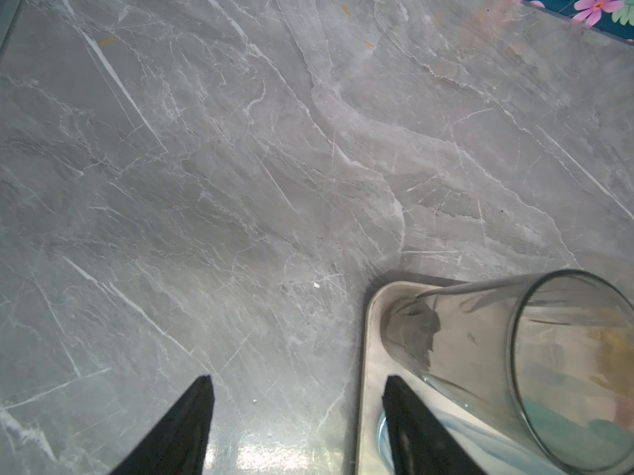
### In this picture, how far from the camera is point column 241, row 154 in m?
Close to 0.251 m.

### In this picture, how far from the camera is point column 437, row 280 in m?
Close to 0.279 m.

### In this picture, how far from the camera is point column 230, row 358 in m?
Close to 0.218 m.

### In this picture, how far from the camera is point column 368, row 346 in m?
Close to 0.243 m.

### In this picture, how far from the camera is point column 276, row 365 in m?
Close to 0.226 m.

### In this picture, how far from the camera is point column 151, row 179 in m?
Close to 0.228 m.

